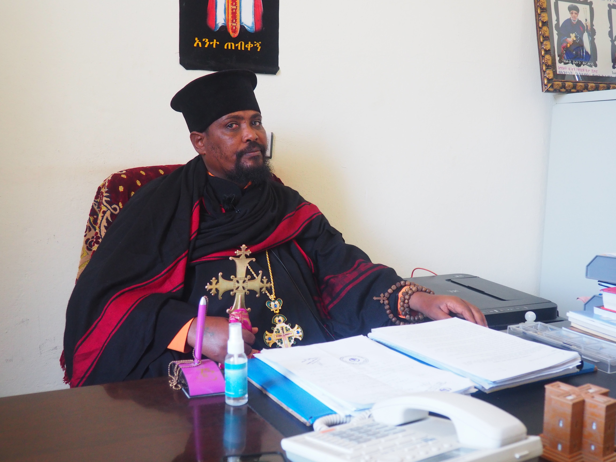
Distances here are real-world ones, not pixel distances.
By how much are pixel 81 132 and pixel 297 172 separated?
894 mm

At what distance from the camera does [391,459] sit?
577 millimetres

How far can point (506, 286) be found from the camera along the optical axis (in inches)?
87.9

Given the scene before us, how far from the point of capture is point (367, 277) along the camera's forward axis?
5.61ft

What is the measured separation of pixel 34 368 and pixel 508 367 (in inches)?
68.1

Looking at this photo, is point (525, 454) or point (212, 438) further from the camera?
point (212, 438)

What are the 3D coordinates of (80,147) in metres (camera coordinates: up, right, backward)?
(0.31, -0.85, -1.89)

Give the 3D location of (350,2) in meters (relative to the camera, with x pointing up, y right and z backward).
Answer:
(1.01, 0.19, -2.22)

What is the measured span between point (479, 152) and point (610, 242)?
0.74m

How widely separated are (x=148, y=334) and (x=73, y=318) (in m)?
0.28

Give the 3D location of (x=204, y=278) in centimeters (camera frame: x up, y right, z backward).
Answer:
(-15, -33, -162)

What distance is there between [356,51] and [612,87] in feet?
4.78

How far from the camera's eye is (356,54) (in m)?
2.26

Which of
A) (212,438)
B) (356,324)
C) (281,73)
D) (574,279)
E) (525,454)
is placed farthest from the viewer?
(574,279)

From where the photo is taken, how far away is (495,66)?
99.9 inches

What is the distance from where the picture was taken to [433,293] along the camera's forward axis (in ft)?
5.02

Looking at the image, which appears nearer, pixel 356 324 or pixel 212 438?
pixel 212 438

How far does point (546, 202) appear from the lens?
273cm

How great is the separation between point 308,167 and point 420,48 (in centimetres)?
79

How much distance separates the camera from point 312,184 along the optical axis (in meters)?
2.29

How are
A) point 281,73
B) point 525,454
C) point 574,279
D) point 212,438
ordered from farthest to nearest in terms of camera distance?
point 574,279, point 281,73, point 212,438, point 525,454

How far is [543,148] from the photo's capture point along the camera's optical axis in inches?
107
